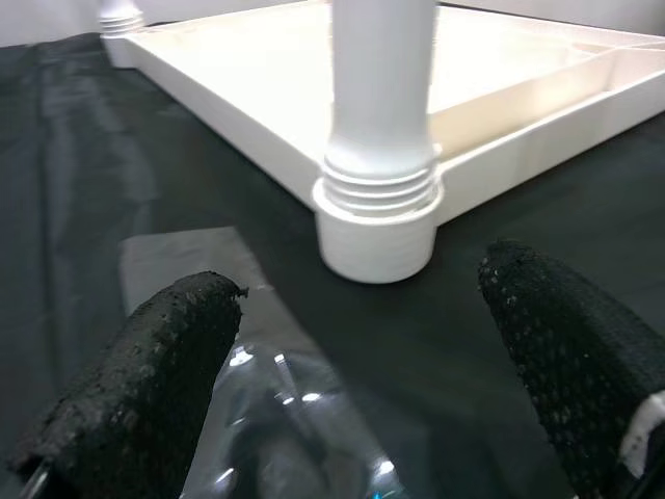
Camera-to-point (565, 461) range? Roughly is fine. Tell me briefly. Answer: From the lens, point (565, 461) is about 71 millimetres away.
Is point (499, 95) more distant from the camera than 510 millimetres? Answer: No.
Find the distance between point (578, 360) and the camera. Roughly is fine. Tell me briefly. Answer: From the viewpoint of this photo, point (578, 360) is 66 millimetres away.
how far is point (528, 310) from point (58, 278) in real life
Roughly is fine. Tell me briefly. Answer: The actual distance between point (58, 278) and point (528, 310) is close to 181 millimetres.
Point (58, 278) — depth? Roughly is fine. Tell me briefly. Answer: The depth of point (58, 278) is 176 millimetres.
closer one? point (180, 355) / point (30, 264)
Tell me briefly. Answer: Between point (30, 264) and point (180, 355), the nearer to the camera turns out to be point (180, 355).
